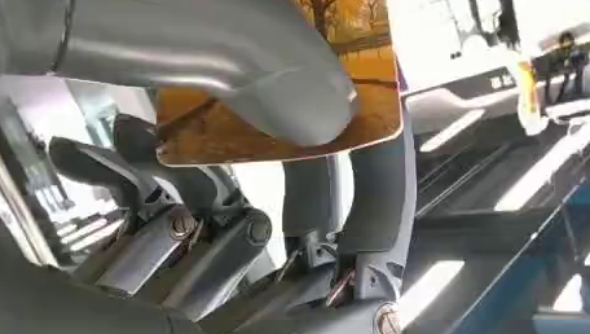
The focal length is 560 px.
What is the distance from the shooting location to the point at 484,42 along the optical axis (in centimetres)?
195.5

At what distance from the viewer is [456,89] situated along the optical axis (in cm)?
735.5

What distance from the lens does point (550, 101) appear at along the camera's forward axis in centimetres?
195.6

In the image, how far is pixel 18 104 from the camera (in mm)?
5069

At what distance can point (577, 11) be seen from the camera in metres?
1.734

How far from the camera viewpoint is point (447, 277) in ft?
11.017

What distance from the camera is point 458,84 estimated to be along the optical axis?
23.952 feet

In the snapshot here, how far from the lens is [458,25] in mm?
1945
